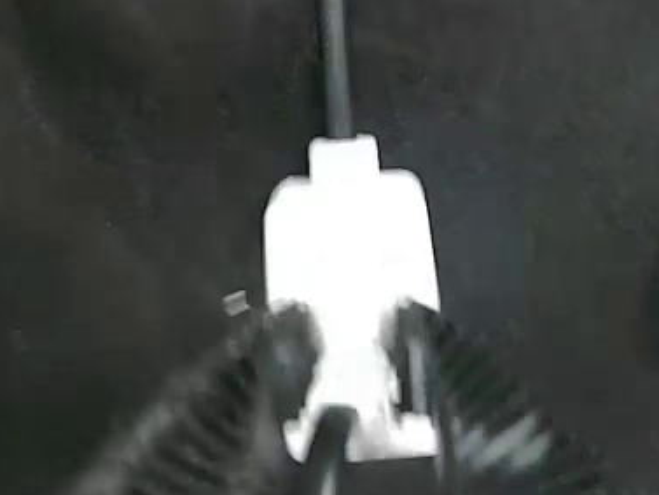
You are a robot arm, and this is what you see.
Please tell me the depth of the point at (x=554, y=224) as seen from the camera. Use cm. Roughly 13.3 centimetres.
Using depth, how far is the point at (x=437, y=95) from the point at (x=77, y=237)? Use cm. Around 6.4 centimetres, point to point.
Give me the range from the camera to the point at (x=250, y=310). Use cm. That's 14.1 centimetres.
